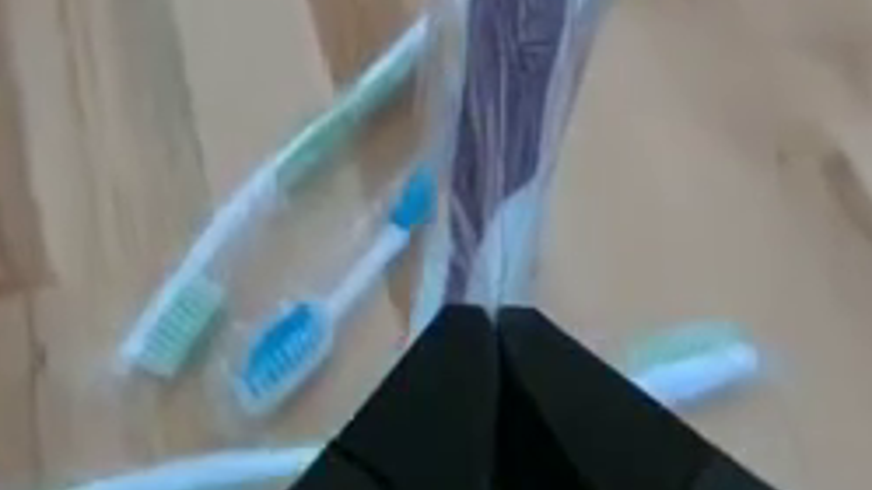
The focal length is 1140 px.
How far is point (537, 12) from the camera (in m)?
0.128
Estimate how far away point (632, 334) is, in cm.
28.9
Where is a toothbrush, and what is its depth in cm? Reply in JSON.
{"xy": [183, 309], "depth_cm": 30.7}
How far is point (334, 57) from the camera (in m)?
0.354
